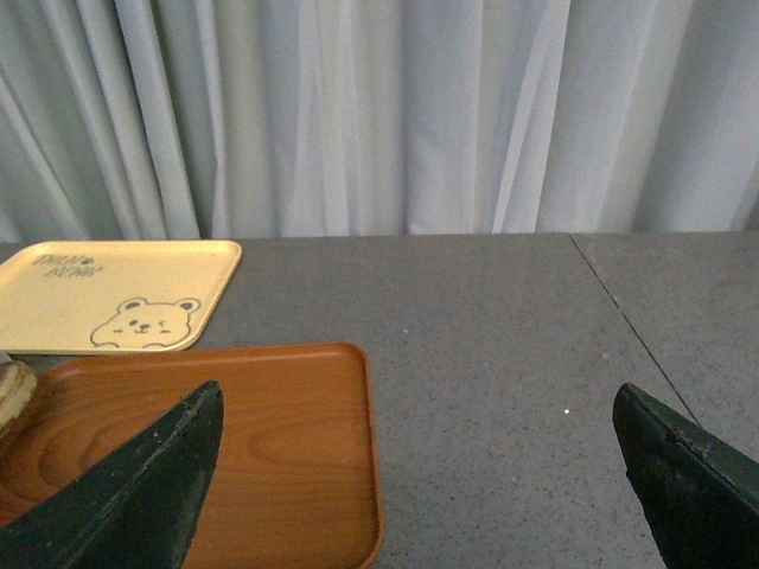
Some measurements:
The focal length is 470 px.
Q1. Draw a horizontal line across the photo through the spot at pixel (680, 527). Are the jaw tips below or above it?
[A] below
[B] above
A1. B

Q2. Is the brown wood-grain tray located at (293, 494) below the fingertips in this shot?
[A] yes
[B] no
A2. A

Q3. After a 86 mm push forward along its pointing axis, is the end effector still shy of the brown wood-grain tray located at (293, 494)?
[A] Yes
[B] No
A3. A

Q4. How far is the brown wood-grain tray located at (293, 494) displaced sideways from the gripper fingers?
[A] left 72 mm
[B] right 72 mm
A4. A

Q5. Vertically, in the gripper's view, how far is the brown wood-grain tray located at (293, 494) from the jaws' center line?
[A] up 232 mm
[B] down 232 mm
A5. B

